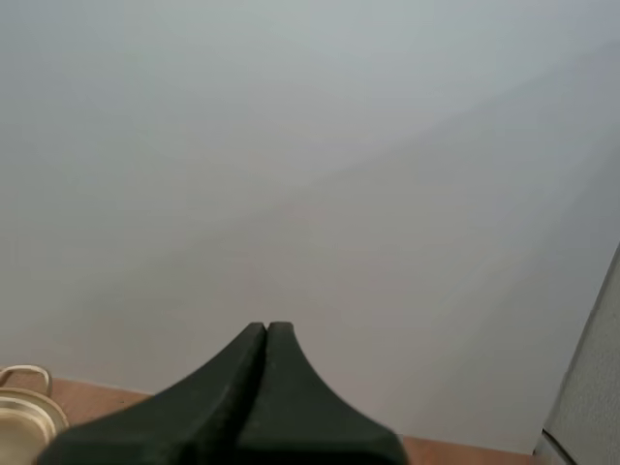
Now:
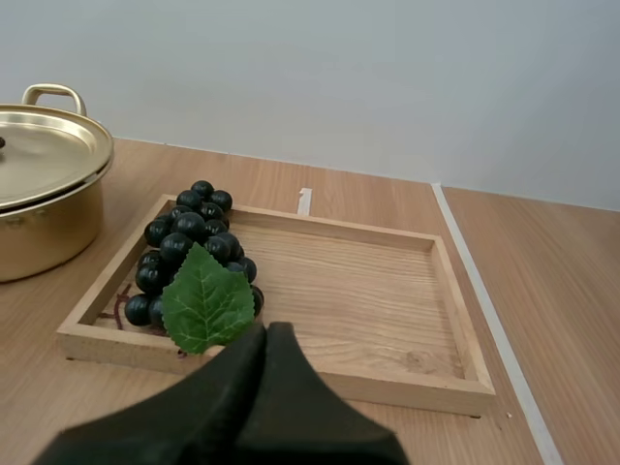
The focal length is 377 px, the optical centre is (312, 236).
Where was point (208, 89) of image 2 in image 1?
[165, 346]
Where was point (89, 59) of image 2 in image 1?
[63, 319]
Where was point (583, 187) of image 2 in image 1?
[491, 432]
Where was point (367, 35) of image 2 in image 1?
[300, 315]
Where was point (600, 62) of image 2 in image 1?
[479, 340]
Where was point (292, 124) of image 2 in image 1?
hidden
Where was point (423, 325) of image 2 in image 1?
out of view
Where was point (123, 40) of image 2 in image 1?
[97, 307]
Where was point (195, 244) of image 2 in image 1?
out of view
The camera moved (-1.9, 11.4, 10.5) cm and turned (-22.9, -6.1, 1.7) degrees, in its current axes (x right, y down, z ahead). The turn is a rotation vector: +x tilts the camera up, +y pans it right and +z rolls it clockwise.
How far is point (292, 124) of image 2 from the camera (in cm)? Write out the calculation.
Match in image 1: hidden, so can't triangulate
Depth by eye: about 45.4 cm
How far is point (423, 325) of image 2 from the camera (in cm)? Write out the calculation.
Match in image 1: out of view, so can't triangulate
Depth by eye: about 28.0 cm
